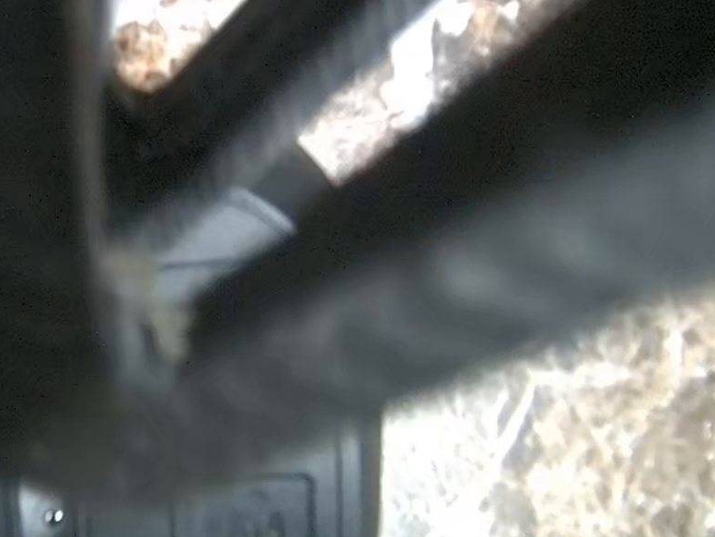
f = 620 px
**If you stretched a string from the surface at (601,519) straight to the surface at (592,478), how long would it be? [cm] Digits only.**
0.7

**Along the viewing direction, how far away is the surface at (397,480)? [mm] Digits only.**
113

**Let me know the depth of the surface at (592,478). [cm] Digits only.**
12.9

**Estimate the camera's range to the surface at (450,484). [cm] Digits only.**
11.7

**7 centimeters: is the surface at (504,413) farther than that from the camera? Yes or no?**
Yes.

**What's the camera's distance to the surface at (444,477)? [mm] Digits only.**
117

